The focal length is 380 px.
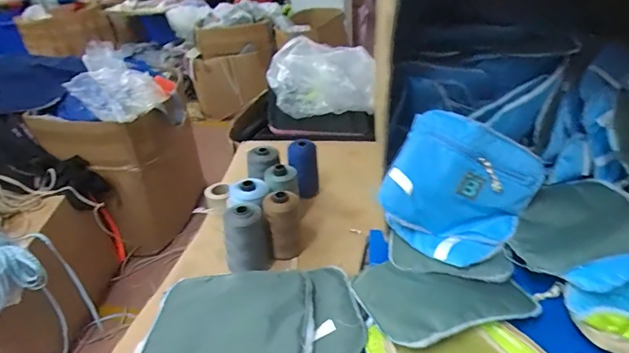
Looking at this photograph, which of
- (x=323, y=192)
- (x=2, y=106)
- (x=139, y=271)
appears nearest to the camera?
(x=323, y=192)

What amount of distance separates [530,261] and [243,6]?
2.346 metres

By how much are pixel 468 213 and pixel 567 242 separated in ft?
0.449

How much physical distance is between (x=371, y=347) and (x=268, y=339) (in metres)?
0.135

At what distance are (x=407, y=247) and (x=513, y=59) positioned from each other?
34.4 cm

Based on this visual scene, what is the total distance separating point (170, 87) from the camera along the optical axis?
1.645 meters

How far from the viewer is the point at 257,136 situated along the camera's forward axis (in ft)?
3.598

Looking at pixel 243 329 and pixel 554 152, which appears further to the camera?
pixel 554 152

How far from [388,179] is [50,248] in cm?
111.9

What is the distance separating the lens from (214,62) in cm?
226.6

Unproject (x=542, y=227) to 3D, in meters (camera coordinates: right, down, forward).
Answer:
(0.338, 0.076, 0.563)

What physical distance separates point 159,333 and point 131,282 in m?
1.138

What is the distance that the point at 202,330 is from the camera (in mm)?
524

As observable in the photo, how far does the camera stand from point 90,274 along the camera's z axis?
1.487 m

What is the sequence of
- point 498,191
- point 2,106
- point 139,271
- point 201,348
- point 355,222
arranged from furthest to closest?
point 139,271 > point 2,106 > point 355,222 > point 498,191 > point 201,348

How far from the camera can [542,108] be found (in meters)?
0.586

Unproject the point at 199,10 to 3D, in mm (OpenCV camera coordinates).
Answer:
(-764, -1106, 2532)

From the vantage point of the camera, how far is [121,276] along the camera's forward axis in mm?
1603

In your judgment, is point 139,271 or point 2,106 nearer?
point 2,106

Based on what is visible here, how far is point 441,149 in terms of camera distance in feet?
1.761

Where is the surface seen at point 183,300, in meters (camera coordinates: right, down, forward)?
(-0.199, 0.189, 0.577)

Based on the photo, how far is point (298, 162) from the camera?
2.509 ft

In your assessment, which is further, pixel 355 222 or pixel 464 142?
pixel 355 222
